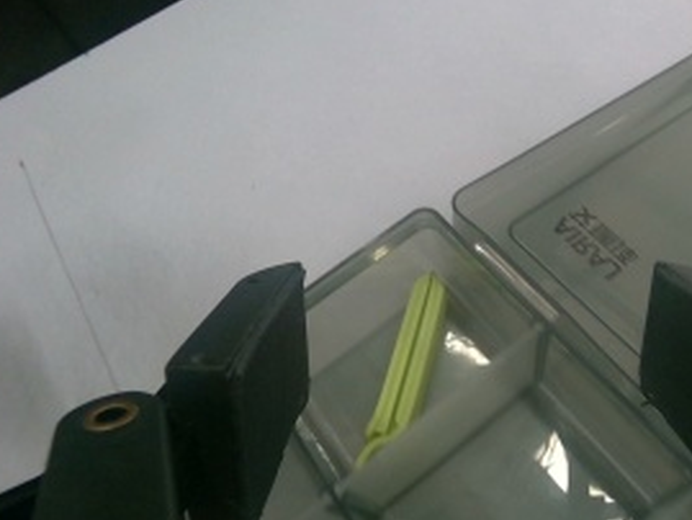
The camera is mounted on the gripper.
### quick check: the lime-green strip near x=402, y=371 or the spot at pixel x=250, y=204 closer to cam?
lime-green strip near x=402, y=371

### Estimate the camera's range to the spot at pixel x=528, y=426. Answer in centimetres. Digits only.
15.9

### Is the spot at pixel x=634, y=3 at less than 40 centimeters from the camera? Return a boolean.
True

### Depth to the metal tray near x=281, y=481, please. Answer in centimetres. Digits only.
Not in view.

